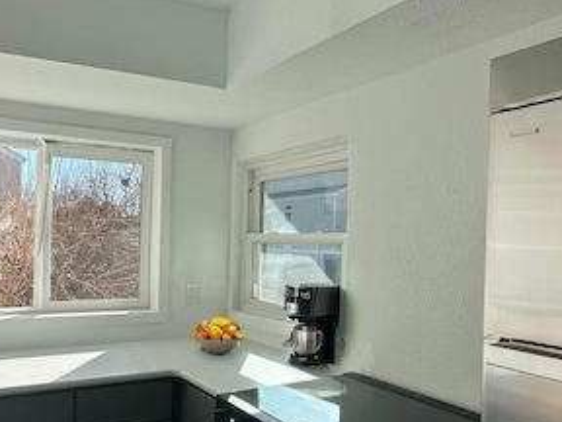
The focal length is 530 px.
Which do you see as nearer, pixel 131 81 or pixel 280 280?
pixel 131 81

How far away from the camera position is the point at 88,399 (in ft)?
6.17

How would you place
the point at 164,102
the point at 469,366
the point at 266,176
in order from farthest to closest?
the point at 266,176, the point at 164,102, the point at 469,366

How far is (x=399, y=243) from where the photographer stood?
6.81 feet

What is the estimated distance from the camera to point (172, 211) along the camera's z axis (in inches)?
111

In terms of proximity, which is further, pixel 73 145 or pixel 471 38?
pixel 73 145

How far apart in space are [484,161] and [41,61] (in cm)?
151

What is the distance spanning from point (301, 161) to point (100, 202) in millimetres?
1056

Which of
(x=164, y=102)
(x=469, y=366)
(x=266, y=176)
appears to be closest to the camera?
(x=469, y=366)

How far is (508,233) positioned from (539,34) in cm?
93

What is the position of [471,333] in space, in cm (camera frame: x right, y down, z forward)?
(58, 40, 180)

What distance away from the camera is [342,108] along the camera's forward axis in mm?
2356

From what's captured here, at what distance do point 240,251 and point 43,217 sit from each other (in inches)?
43.3

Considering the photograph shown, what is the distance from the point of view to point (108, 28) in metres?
1.92

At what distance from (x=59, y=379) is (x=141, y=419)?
1.22ft

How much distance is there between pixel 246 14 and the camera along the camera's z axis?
2.08 meters

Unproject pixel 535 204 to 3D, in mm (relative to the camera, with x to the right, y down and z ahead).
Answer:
(414, -6, 993)

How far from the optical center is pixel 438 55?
76.7 inches

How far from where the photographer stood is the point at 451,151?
75.3 inches

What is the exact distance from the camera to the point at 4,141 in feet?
7.88

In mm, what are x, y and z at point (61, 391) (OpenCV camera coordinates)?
(-824, 676, 1831)

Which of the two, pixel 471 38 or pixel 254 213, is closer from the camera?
pixel 471 38

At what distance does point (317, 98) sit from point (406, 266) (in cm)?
87
